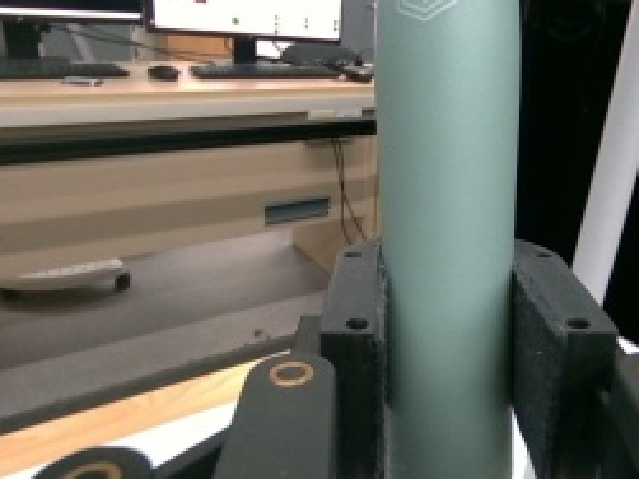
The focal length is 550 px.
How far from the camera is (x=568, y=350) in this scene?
0.230 feet

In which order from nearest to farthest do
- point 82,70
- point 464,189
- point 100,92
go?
point 464,189, point 100,92, point 82,70

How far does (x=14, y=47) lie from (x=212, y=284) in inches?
36.08

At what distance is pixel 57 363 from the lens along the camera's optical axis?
5.285 ft

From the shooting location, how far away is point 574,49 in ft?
3.88

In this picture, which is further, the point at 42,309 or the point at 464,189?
the point at 42,309

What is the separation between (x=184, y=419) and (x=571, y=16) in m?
1.16

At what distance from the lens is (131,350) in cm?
165.9

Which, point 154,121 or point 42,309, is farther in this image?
point 42,309

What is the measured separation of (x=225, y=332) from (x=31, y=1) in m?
1.03

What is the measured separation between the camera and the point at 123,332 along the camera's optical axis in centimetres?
174.1

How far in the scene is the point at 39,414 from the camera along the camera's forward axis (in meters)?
1.42

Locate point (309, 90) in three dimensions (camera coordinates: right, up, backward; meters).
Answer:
(-0.023, 0.412, -1.558)

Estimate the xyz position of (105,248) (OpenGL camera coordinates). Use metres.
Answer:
(-0.540, -0.024, -1.484)

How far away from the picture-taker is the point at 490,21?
0.08m

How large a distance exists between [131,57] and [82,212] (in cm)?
79.6

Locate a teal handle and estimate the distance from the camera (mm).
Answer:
(449, 233), 86 mm

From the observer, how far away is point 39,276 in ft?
6.01
